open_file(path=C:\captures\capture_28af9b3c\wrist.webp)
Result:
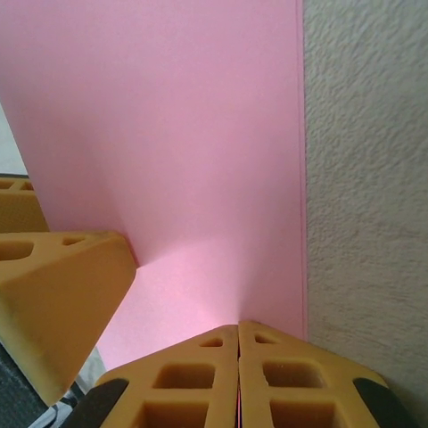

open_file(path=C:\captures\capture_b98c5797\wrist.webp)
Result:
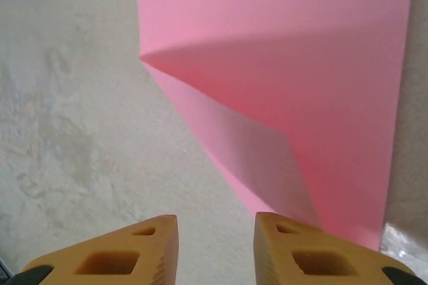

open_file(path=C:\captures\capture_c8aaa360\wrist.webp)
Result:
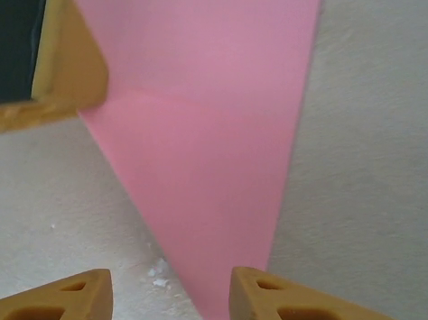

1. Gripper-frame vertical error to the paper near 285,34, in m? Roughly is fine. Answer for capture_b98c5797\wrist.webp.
0.05 up
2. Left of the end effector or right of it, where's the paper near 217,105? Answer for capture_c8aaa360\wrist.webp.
right
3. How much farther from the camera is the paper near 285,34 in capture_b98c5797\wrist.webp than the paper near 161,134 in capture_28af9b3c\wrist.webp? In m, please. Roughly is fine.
0.03
